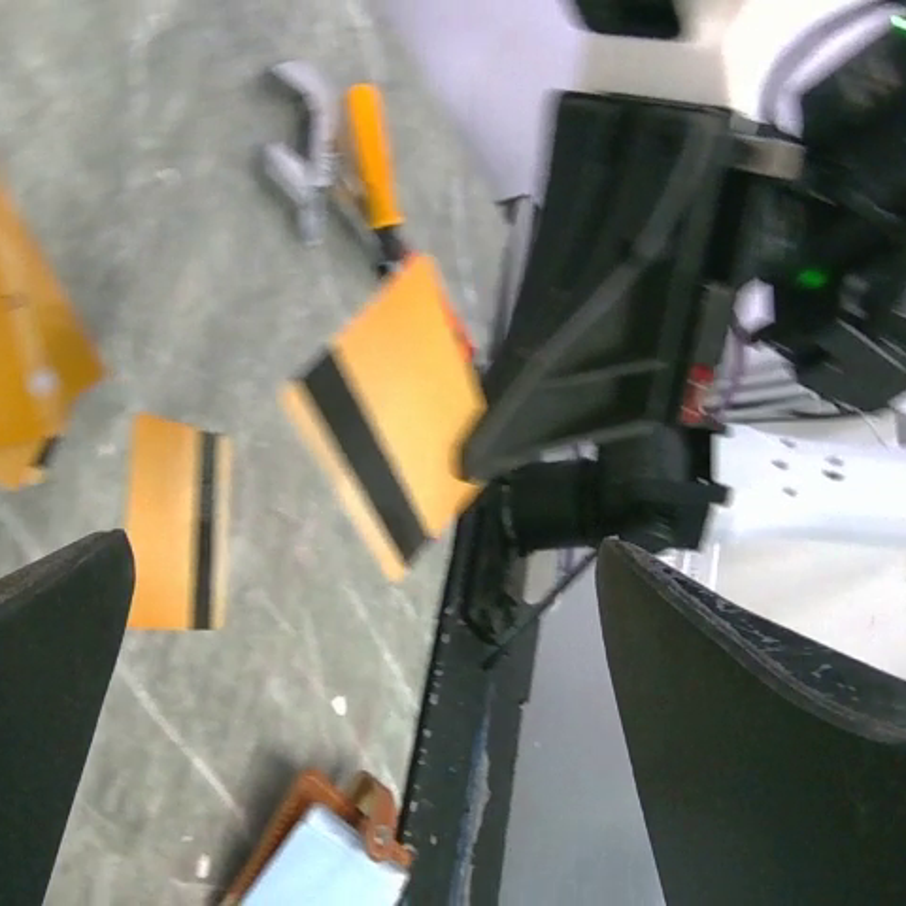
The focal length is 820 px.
Looking through the camera, the gold-orange plastic credit card seen at (176, 508) is about 13 in away.
The longest side of the gold-orange plastic credit card seen at (176, 508) is approximately 3 in.
